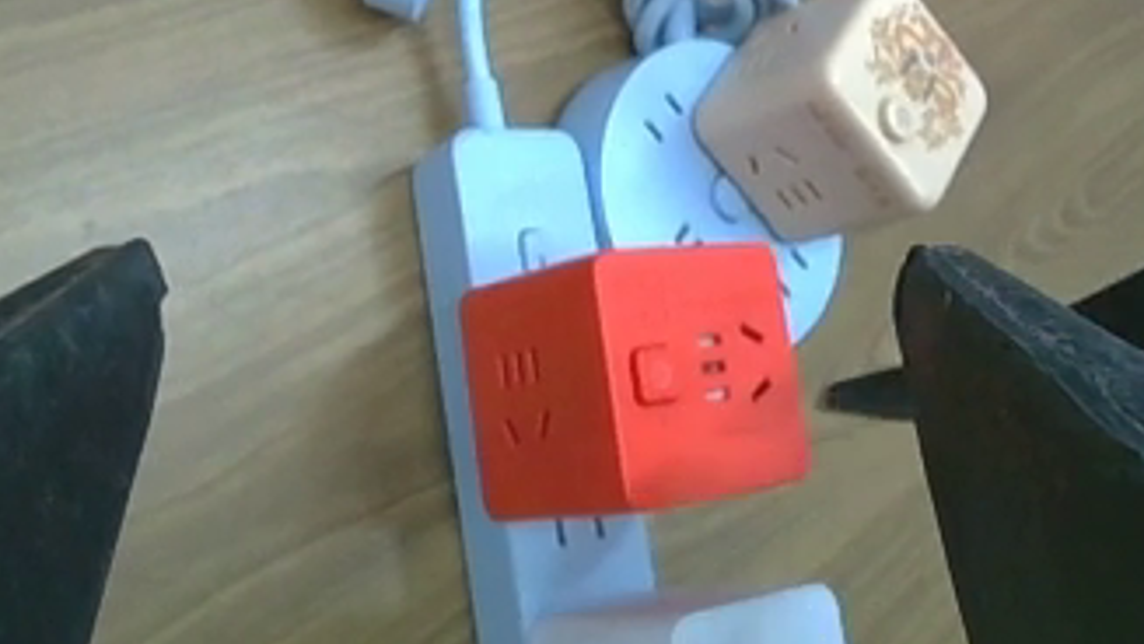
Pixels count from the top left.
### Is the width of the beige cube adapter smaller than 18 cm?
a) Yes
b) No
a

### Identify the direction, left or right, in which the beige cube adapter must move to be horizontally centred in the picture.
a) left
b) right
a

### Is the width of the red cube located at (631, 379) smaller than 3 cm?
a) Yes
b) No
b

